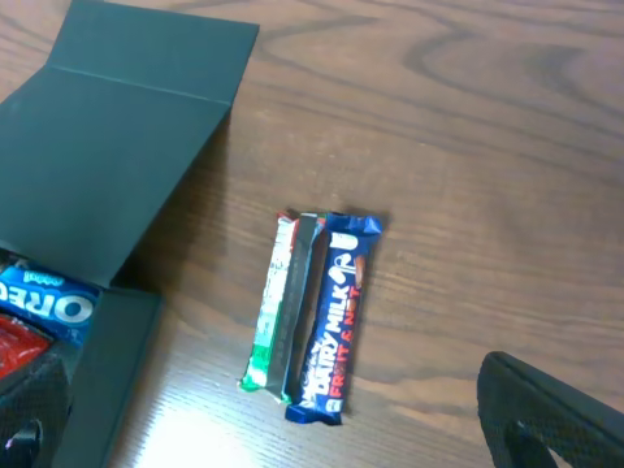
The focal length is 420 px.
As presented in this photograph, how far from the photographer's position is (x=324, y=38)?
0.353 meters

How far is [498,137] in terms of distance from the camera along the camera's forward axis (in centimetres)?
32.2

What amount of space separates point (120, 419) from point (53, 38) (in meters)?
0.362

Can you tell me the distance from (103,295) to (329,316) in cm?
14.8

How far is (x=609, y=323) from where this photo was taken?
0.292 m

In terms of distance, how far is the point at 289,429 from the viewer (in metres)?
0.300

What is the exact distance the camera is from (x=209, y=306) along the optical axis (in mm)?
322

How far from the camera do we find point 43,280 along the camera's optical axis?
30.1 cm

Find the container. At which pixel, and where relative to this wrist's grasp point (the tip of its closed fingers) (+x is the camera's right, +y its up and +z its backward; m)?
[77, 144], offset (-0.177, 0.106, -0.223)

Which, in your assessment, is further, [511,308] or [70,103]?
[70,103]

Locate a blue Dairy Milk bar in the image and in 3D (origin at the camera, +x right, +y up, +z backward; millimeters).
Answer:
[332,319], at (13, -58, -290)

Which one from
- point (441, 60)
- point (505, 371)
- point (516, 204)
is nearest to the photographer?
point (505, 371)

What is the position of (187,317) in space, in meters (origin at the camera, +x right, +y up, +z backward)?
(-0.098, -0.066, -0.323)

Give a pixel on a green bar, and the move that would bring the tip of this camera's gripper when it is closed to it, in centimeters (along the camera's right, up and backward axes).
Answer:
(274, 306), offset (-1.6, -1.6, -20.1)

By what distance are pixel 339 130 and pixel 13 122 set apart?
274mm

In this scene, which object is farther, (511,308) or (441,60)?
(441,60)

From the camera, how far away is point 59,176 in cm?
29.7

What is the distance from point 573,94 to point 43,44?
0.465 meters

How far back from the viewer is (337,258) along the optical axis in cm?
29.7

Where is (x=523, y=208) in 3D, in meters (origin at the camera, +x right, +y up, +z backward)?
(0.146, 0.018, -0.311)
